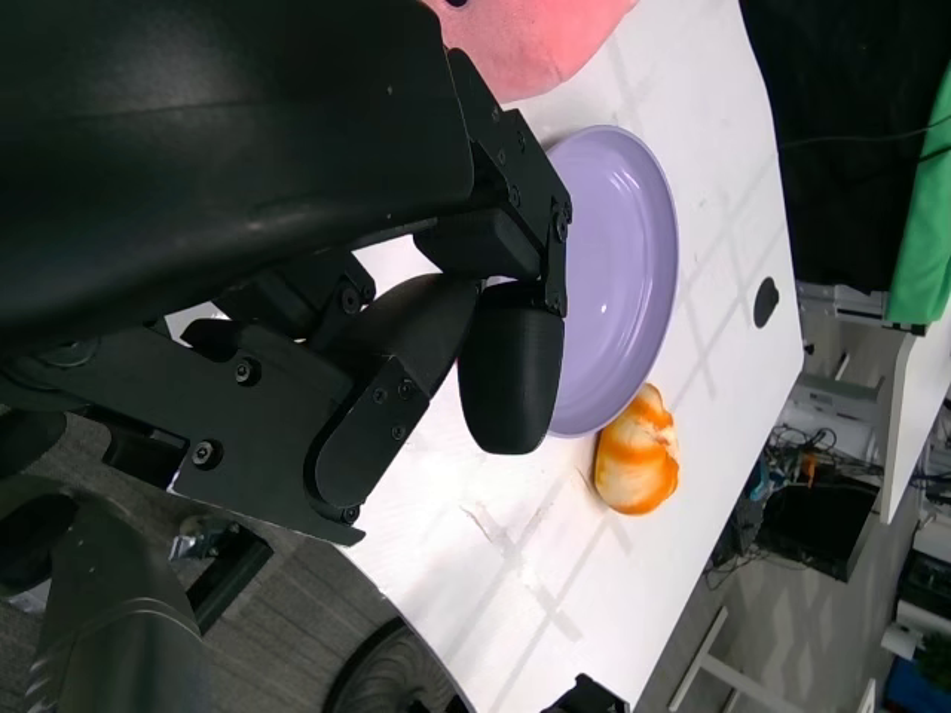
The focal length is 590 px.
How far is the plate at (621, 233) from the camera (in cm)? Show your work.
Real size ≈ 20.4 cm
Edge pixels: (613, 126), (614, 416)
Apparent size = √((614 − 613)² + (416 − 126)²) = 290 px
Depth = focal length × real size ÷ apparent size = 590 × 20.4 ÷ 290 = 41.5 cm
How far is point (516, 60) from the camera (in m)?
0.239
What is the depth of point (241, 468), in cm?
8.5
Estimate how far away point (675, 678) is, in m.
2.766
